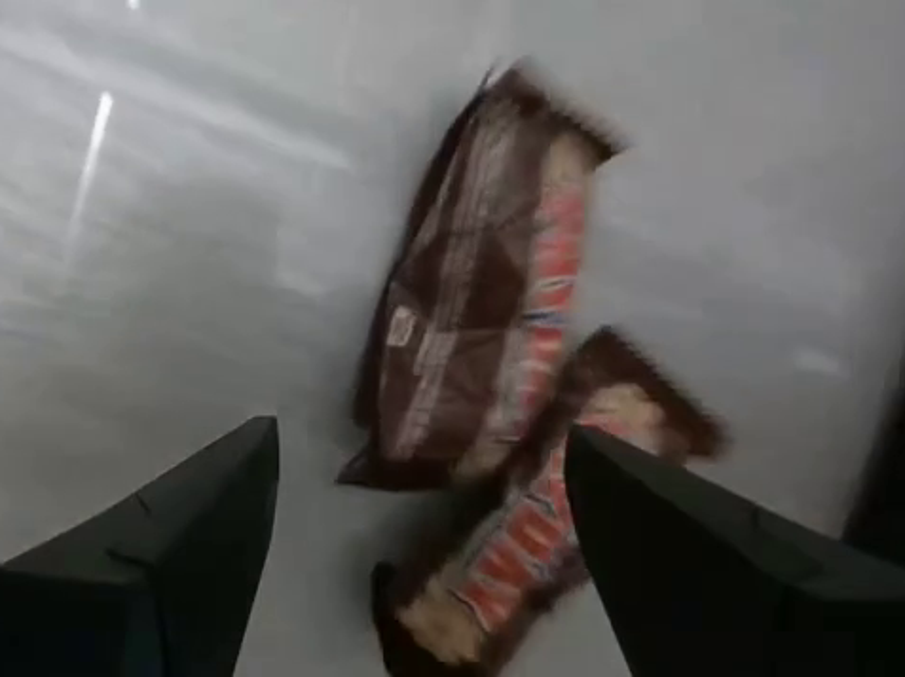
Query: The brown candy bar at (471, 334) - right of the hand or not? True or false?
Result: True
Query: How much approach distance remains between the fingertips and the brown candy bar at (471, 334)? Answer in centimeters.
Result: About 3.1 cm along the axis.
